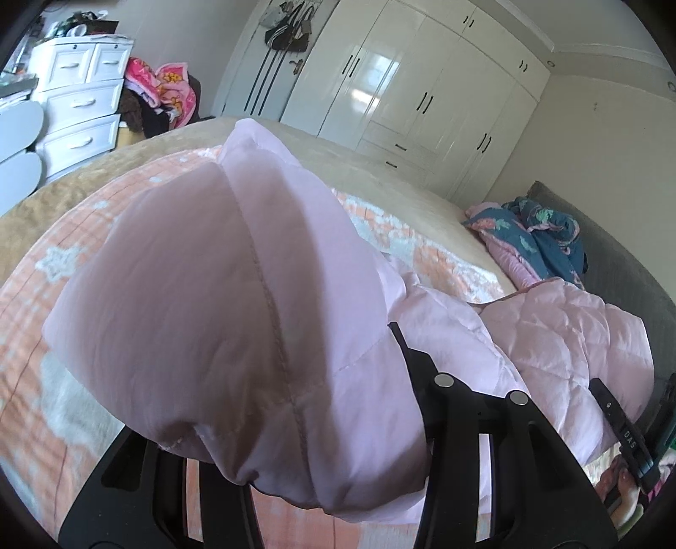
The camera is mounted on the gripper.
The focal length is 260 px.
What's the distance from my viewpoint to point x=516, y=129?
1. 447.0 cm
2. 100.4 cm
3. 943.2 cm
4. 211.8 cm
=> 4. 211.8 cm
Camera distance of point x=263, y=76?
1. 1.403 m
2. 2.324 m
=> 2. 2.324 m
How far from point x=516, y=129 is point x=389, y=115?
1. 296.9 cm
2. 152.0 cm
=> 2. 152.0 cm
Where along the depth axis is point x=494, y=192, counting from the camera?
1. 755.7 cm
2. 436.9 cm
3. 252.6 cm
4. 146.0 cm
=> 3. 252.6 cm
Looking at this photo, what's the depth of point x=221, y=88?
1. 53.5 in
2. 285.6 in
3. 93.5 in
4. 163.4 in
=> 3. 93.5 in
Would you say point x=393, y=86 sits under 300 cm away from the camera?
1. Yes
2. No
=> 1. Yes
